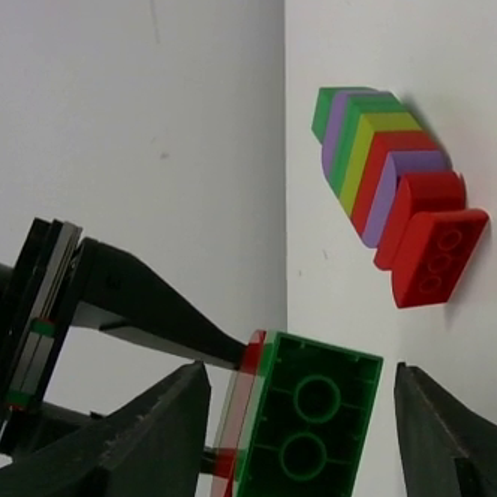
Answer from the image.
[request] In the direction the gripper is pointing, how far off is the purple brick at <401, 162> (centimeters)?
[reply] 17.2
[request] In the direction the gripper is pointing, how far off is the lime-green brick at <325, 95> (centimeters)?
[reply] 25.9
[request] how far left or right do the fingers have to go to be in line with the purple brick at <401, 162>
[centimeters] Count left as positive.
[reply] -4.8
[request] Please report the left/right offset of the lime-green brick at <325, 95> from the gripper. [centimeters] Count left as positive.
[reply] -0.9
[request] Give the lateral move that would center the gripper on the green brick at <315, 389>. [centimeters] Positive means left.
[reply] -0.4
